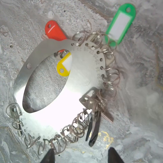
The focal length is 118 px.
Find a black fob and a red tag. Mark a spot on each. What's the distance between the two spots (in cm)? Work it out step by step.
Black fob: pixel (95, 130), depth ≈ 16.5 cm
Red tag: pixel (55, 31), depth ≈ 17.2 cm
Offset across the image ≈ 14.5 cm
Depth offset = 17.2 - 16.5 = 0.7 cm
Total distance = √(offset across the image² + depth offset²) = √(14.5² + 0.7²) = 14.5 cm
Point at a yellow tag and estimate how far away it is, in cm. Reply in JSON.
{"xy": [63, 67], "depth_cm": 16.6}
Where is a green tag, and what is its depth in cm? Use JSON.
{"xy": [118, 25], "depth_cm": 14.6}
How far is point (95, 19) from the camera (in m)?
0.156
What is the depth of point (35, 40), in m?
0.187
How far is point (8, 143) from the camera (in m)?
0.223
